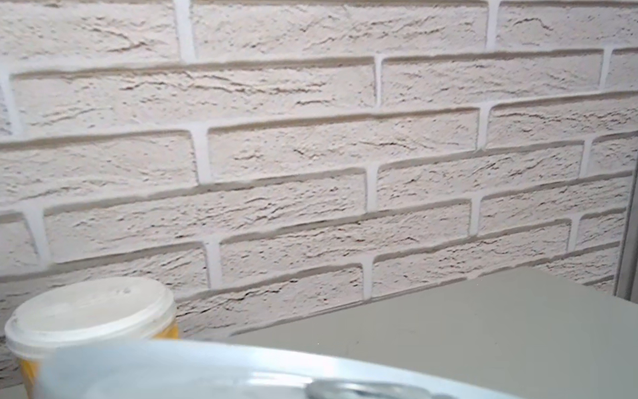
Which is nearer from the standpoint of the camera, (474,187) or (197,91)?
(197,91)

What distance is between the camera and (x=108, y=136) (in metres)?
0.37

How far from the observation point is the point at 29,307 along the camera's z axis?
17.9cm

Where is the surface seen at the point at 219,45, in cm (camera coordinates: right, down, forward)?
(-8.3, -11.4, 40.0)

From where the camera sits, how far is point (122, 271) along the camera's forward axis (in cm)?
39.0

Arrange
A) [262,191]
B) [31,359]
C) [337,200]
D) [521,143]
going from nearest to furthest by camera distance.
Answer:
1. [31,359]
2. [262,191]
3. [337,200]
4. [521,143]

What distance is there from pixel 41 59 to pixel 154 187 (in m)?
0.12

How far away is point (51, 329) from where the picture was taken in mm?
159

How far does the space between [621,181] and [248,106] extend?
532 millimetres

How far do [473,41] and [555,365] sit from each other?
347 millimetres

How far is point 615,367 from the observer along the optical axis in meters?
0.25

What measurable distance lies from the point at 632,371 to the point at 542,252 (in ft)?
1.26

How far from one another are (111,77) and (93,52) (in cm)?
1.9

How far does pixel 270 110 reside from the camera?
42.7cm

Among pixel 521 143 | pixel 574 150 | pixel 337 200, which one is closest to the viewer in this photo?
pixel 337 200

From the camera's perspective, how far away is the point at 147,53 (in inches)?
14.88

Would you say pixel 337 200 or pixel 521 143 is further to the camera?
pixel 521 143

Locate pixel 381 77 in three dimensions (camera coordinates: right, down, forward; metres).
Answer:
(0.059, -0.104, 0.469)

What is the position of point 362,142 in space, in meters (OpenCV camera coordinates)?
(0.042, -0.047, 0.472)

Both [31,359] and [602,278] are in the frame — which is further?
[602,278]

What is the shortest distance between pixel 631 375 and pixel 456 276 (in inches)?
12.28

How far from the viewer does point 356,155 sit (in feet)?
1.55

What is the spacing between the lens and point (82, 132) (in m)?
0.36
